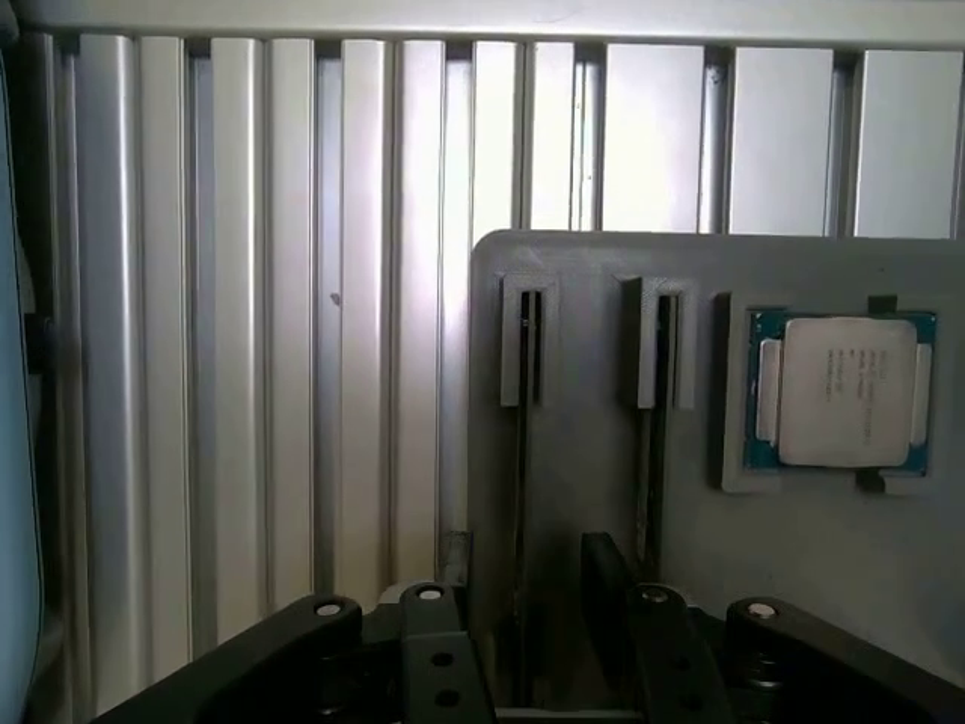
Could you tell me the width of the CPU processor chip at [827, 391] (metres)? 0.051
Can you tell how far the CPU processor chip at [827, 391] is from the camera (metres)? 0.165
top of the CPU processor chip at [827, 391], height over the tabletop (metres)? 0.023
